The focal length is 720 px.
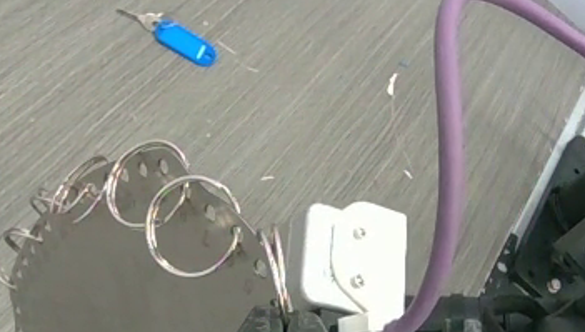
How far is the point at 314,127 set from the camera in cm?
55.4

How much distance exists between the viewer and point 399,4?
2.244ft

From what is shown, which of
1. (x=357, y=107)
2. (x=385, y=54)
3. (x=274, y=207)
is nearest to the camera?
(x=274, y=207)

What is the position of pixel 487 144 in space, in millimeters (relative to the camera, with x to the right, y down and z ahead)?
(170, -18, 634)

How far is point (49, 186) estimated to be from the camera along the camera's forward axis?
0.432 meters

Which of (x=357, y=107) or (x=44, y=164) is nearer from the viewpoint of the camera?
(x=44, y=164)

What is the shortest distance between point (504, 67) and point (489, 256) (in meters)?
0.224

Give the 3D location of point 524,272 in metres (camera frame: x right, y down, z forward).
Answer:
(0.182, 0.084, 0.559)

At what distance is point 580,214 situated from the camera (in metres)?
0.578

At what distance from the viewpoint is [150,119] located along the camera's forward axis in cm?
49.2

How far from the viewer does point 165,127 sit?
0.493m

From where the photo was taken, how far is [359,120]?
578 millimetres

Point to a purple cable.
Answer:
(452, 127)

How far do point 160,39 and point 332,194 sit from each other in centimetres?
16.7

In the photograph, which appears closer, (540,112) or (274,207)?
(274,207)

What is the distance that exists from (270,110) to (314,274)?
299 millimetres

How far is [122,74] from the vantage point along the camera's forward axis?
502 millimetres

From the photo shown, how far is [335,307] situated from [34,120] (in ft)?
0.905
